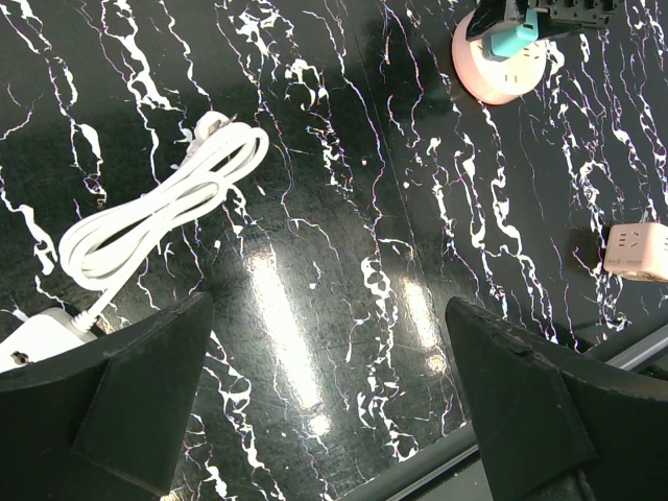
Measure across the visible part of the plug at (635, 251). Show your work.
Physical span ≈ 6.5 cm
Edge pixels: (635, 223), (635, 279)
Apparent span = 279 - 223 = 56 px
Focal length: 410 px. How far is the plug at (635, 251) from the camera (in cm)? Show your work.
Depth = focal length · physical span / apparent span = 410 · 6.5 / 56 = 47.6 cm
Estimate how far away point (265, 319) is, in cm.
35.2
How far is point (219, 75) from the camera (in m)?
0.340
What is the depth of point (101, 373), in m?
0.078
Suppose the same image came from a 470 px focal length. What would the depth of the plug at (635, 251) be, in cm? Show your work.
Depth = focal length · physical span / apparent span = 470 · 6.5 / 56 = 54.6 cm
